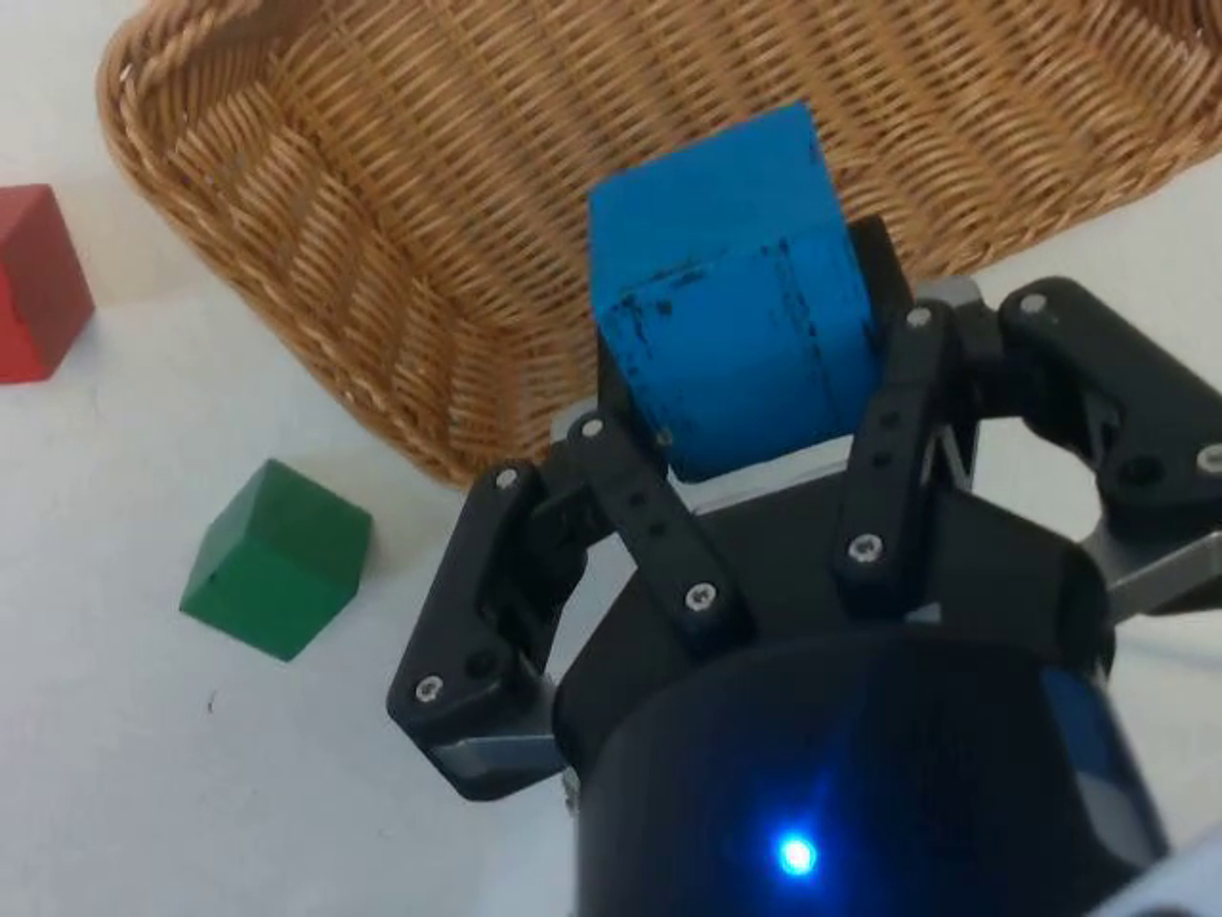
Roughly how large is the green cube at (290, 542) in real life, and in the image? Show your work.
Actual span ~ 6.8 cm
Endpoints: (242, 640), (320, 484)
Span in pixels = sqrt((320 - 242)**2 + (640 - 484)**2) = 174 px
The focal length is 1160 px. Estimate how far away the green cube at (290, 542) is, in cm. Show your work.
Depth = focal length * actual span / span in pixels = 1160 * 6.8 / 174 = 45.3 cm
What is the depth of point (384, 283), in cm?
39.3
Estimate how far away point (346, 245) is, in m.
0.381
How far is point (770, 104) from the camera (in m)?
0.375
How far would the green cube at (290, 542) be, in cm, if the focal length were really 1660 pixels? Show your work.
Depth = focal length * actual span / span in pixels = 1660 * 6.8 / 174 = 64.9 cm
